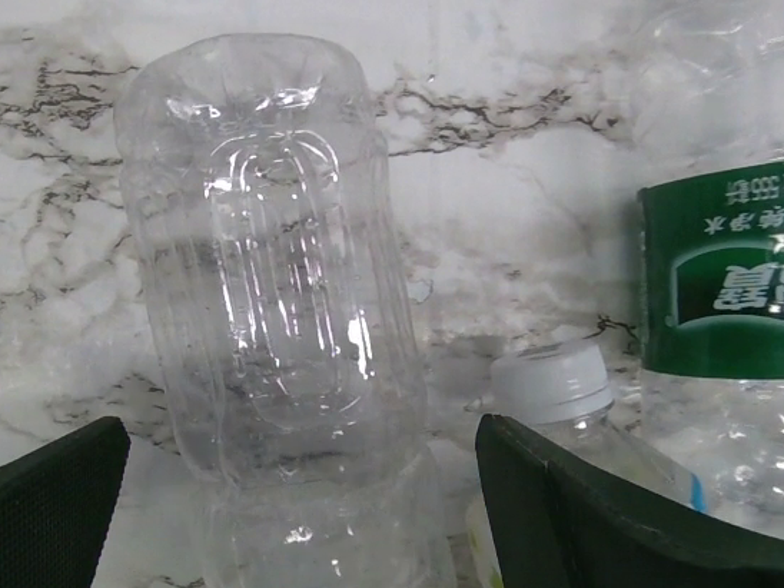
State whether the gripper appears to the left or right of the green label at (x=773, y=236) in the photo.
Options: right | left
=> left
The white cap at (x=550, y=378) must be brought in line with the gripper. Does it move left or right in the image?
Options: left | right
=> left
Toward the green label at (x=773, y=236) in the image: is the white cap at (x=550, y=378) moved up or down?
Options: down | up
=> up
